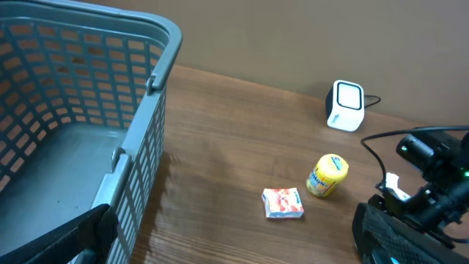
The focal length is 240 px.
Prompt: Tell me the horizontal and vertical moves to align the end effector with the container at pixel (89,53). In mm, please.
Response: 245 millimeters left, then 17 millimeters up

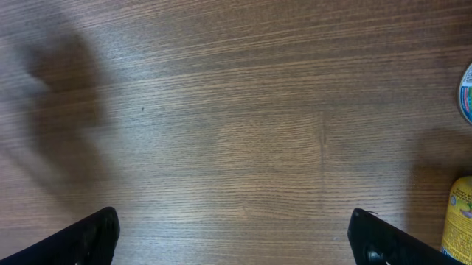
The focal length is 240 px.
Prompt: Tell me the horizontal and vertical moves to align the end effector with the yellow container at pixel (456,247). In mm, please.
Response: 168 millimeters right, then 84 millimeters down

